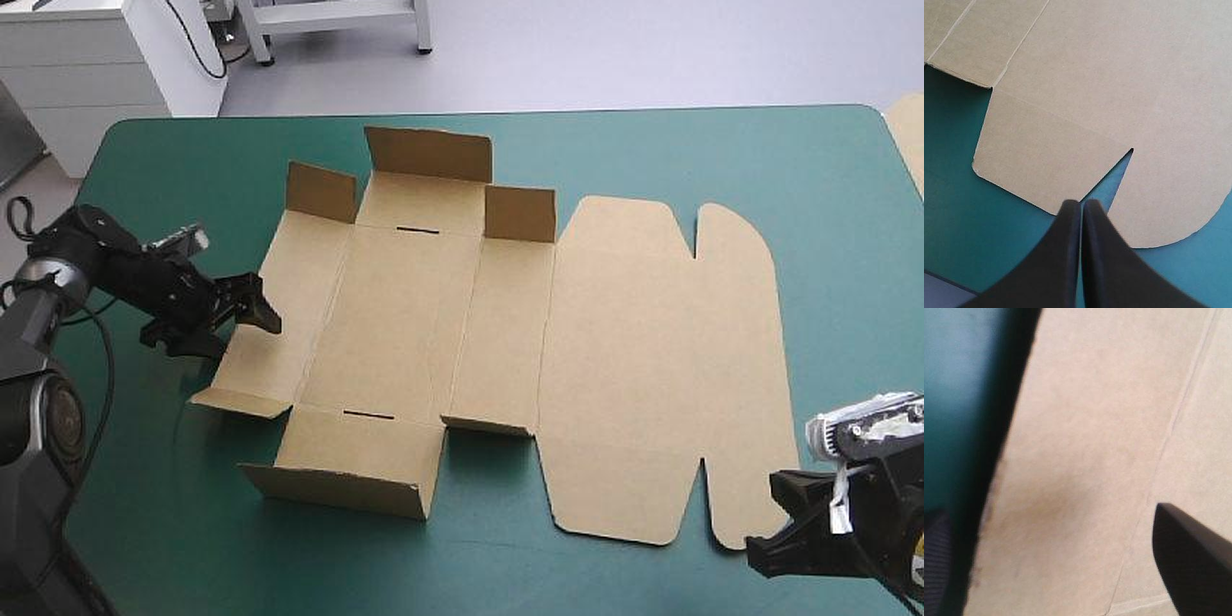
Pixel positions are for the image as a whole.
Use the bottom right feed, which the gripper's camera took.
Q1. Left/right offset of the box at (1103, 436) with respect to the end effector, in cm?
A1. 2.2 to the right

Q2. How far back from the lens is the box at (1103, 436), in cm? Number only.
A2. 13.8

